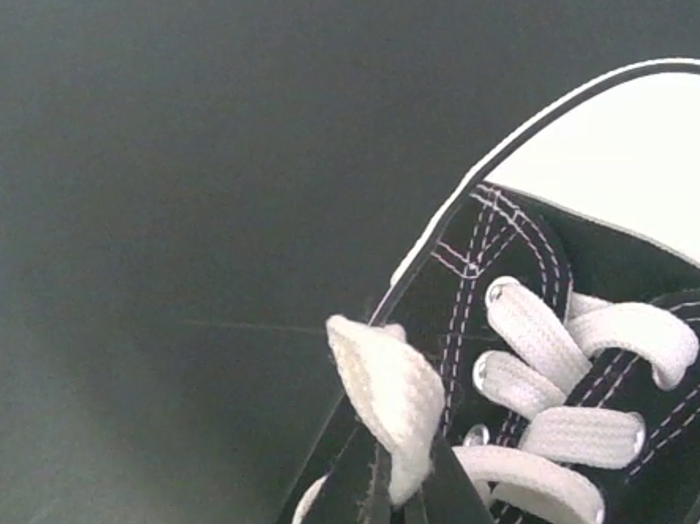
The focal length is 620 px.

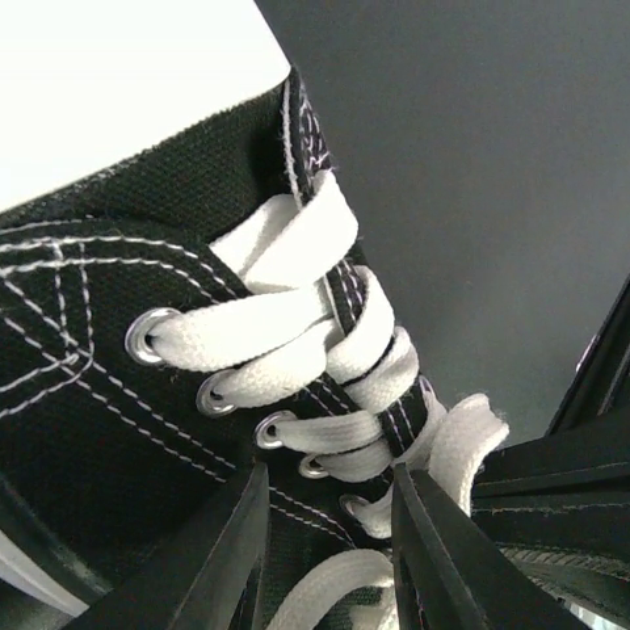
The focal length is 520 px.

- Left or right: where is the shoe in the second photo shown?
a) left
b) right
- a) left
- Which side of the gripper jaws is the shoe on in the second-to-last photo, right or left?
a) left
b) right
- b) right
